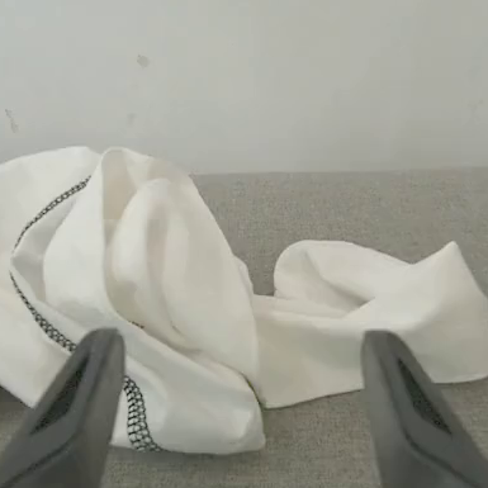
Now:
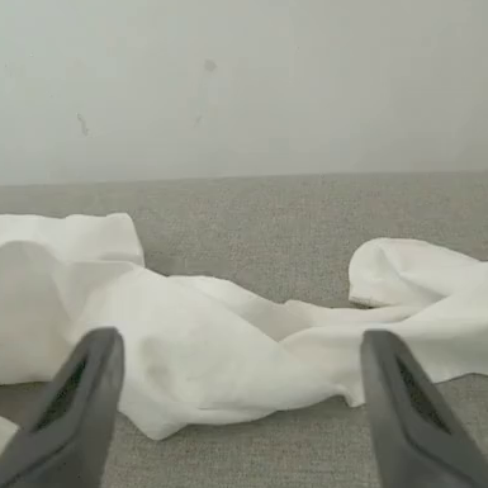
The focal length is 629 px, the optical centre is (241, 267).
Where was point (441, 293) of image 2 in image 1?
[365, 296]
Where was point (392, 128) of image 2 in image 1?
[329, 127]
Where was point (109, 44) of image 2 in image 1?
[37, 38]
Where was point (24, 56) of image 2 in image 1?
out of view
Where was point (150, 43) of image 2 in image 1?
[80, 37]
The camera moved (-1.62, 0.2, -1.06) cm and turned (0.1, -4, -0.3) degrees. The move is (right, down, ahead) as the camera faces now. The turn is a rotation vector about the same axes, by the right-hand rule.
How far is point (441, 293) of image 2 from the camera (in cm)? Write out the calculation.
In image 1: (365, 296)
Lens distortion: small
With the camera's turn undone = (365, 296) rotated by (-0.1, 4, 0.3) degrees = (411, 298)
Shift in x = 411 - 441 = -30 px
Pixels from centre = 411 - 241 = 170 px
Depth = (focal length * move right - pixels from centre * move ahead) / shift = (629 * (-1.62) - 170 * (-1.06)) / (-30) = (-1018.98 - (-180.2)) / (-30) = -838.78 / (-30) = 28.0 cm
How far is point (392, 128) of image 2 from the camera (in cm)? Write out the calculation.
In image 1: (329, 127)
Lens distortion: small
With the camera's turn undone = (329, 127) rotated by (-0.1, 4, 0.3) degrees = (375, 127)
Shift in x = 375 - 392 = -17 px
Pixels from centre = 375 - 241 = 134 px
Depth = (focal length * move right - pixels from centre * move ahead) / shift = (629 * (-1.62) - 134 * (-1.06)) / (-17) = (-1018.98 - (-142.04)) / (-17) = -876.94 / (-17) = 51.6 cm
